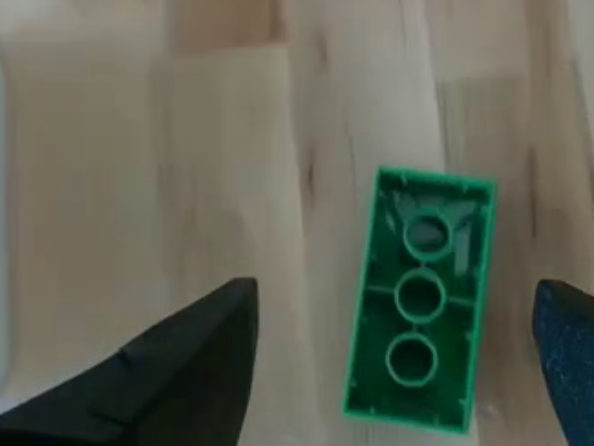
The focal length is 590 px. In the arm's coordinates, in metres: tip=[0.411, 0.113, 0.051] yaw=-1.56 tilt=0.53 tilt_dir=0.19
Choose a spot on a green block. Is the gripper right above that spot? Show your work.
Green block: pixel (432, 212)
Where the gripper would land: (410, 309)
Gap right in the picture ~ 0.006 m
Gap up in the picture ~ 0.024 m
Picture right, in the arm's axes = (cos(yaw), sin(yaw)) = (cos(-1.56), sin(-1.56)) = (0.011, -1.000)
Picture up, in the arm's axes = (-sin(yaw), cos(yaw)) = (1.000, 0.011)
Move = gap right * picture right + gap up * picture up = 0.006 * (0.011, -1.000) + 0.024 * (1.000, 0.011) = (0.024, -0.006) m
New position = tip + move = (0.411, 0.113) + (0.024, -0.006) = (0.435, 0.107) m
Length of the move = sqrt(0.024**2 + (-0.006)**2) = 0.025 m
Lined up (within 0.02 m)? 0.025 >= 0.02, so no
